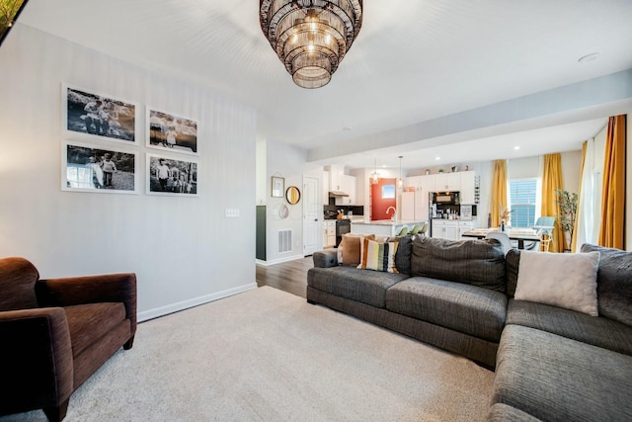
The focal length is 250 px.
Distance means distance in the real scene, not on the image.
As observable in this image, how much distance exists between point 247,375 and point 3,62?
3.11 metres

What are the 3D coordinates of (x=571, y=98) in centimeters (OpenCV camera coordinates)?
(295, -130, 284)

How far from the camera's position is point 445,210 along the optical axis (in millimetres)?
7820

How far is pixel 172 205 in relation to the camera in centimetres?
290

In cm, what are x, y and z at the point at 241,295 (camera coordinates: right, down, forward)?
(-104, 117, 342)

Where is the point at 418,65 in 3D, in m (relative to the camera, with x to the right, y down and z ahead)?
(1.05, -1.49, 2.52)

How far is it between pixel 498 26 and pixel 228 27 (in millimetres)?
2168

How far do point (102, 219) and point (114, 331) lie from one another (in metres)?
1.14

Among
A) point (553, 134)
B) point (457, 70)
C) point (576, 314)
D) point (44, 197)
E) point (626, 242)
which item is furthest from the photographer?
point (553, 134)

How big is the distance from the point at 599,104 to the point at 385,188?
19.0 ft

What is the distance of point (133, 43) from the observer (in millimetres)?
2244

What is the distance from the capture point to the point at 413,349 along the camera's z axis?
6.91ft

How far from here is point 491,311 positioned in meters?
1.84

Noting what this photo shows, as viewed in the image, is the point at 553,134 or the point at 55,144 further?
the point at 553,134

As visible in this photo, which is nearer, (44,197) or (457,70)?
(44,197)

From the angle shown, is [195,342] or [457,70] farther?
[457,70]

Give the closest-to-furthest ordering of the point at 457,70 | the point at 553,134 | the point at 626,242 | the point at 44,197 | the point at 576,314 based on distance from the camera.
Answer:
1. the point at 576,314
2. the point at 44,197
3. the point at 457,70
4. the point at 626,242
5. the point at 553,134

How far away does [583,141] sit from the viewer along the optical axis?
5.08 m

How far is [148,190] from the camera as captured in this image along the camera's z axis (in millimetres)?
2695

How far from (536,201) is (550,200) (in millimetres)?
357

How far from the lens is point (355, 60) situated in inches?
96.2

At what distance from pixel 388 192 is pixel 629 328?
7.03 m

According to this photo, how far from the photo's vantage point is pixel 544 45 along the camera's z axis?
219cm
